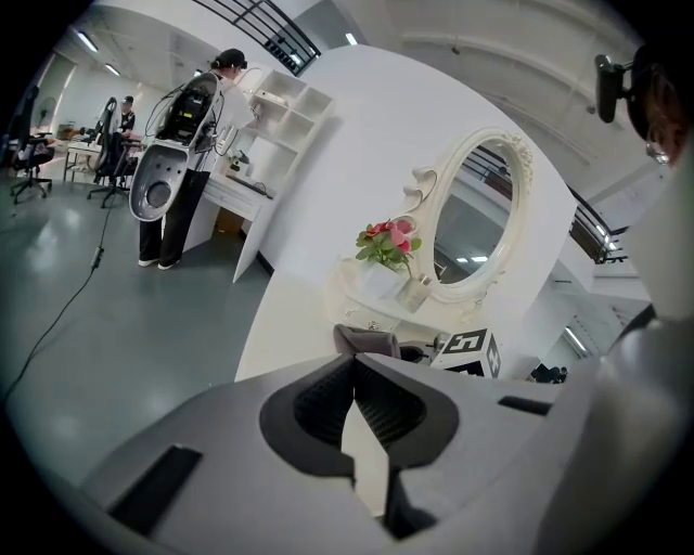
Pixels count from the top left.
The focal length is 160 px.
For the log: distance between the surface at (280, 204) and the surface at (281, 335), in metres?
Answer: Approx. 1.720 meters
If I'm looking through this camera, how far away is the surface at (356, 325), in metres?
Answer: Approx. 0.337 meters
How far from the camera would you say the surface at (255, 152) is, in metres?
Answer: Approx. 1.950 meters
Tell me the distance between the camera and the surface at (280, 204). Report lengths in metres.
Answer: Approx. 1.597 meters
